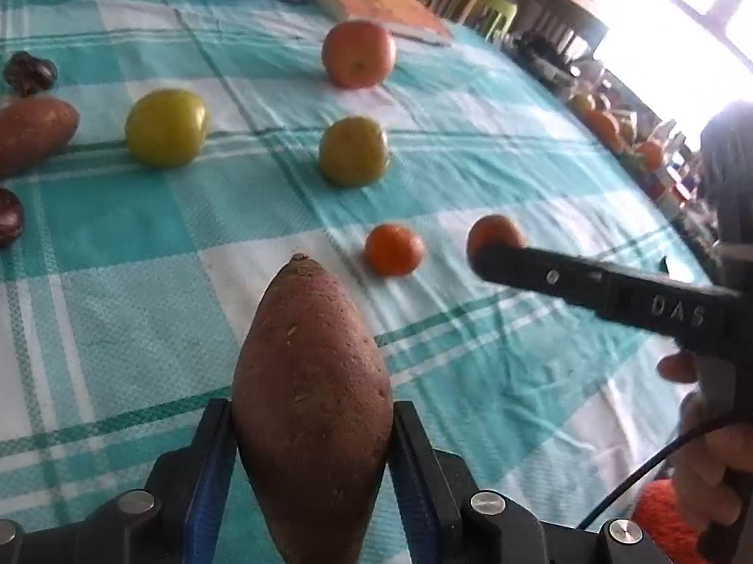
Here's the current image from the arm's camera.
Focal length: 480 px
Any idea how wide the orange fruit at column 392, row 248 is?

1.4 inches

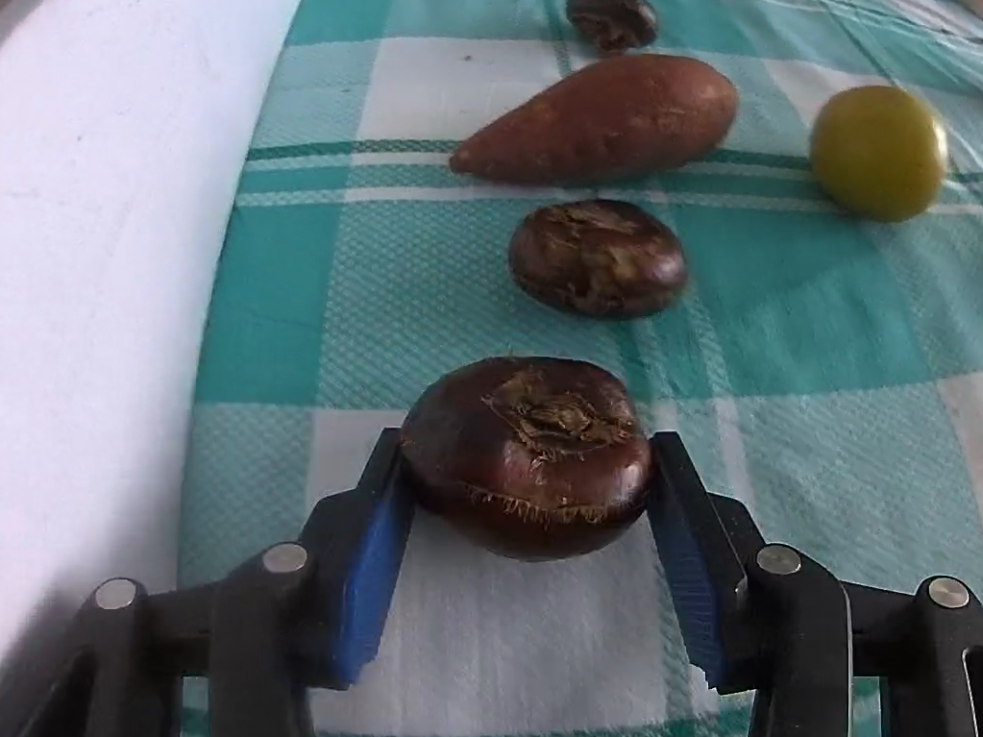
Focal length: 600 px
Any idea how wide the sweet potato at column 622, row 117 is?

1.4 inches

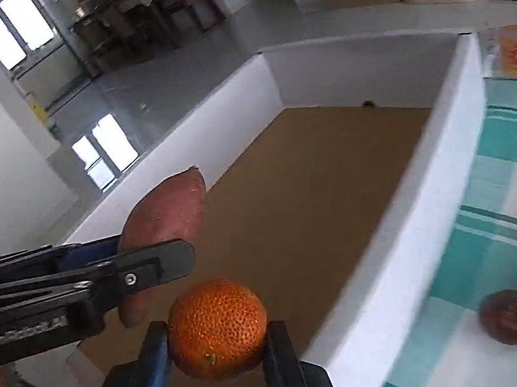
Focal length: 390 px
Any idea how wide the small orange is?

1.1 inches

